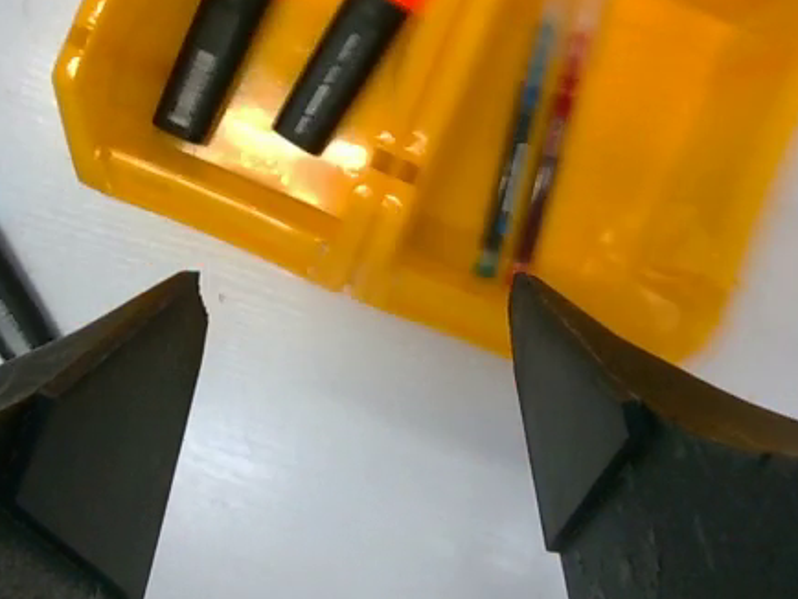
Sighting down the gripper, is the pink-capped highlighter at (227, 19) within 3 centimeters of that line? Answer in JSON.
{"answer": false}

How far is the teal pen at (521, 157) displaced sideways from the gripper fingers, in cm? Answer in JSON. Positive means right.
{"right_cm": 6.4}

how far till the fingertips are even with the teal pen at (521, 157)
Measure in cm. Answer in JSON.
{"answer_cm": 13.2}

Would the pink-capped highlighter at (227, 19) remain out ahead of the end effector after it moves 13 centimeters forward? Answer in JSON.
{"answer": true}

